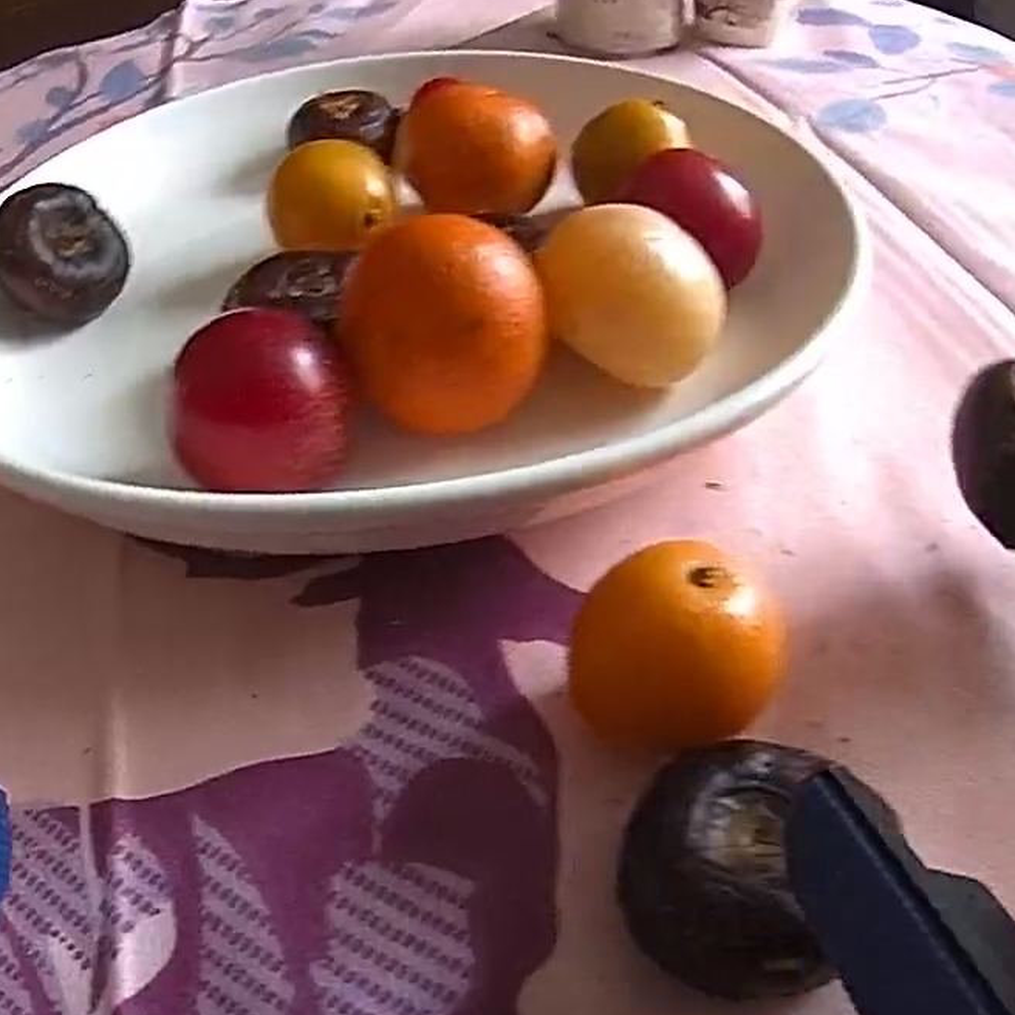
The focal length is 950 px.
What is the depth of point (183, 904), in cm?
14.6
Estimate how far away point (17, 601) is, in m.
0.197
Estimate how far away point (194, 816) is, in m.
0.157
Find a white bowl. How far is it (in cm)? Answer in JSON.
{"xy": [39, 409], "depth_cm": 23.1}
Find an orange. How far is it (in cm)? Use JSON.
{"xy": [675, 644], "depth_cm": 13.4}
